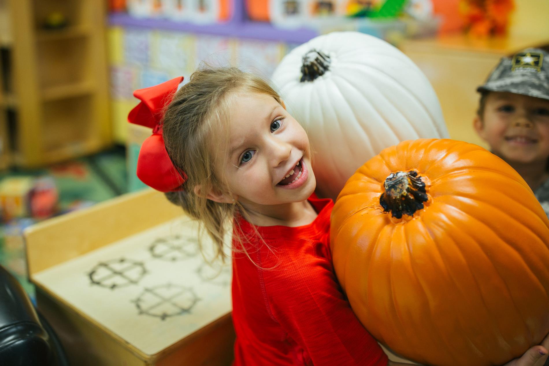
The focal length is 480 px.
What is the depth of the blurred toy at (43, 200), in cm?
281.8
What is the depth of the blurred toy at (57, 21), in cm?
365.6
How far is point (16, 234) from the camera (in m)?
2.494
